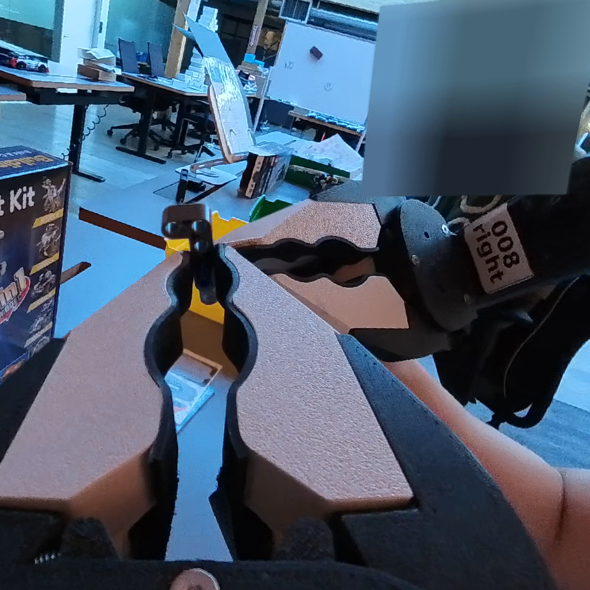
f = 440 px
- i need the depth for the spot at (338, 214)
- approximately 0.210 meters
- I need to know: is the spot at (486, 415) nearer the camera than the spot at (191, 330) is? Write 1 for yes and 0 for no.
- 0
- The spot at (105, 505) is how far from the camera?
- approximately 0.062 meters
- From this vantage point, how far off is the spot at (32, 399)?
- approximately 0.072 meters
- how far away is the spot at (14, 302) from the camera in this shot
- approximately 0.352 meters
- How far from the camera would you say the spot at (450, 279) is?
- approximately 0.248 meters
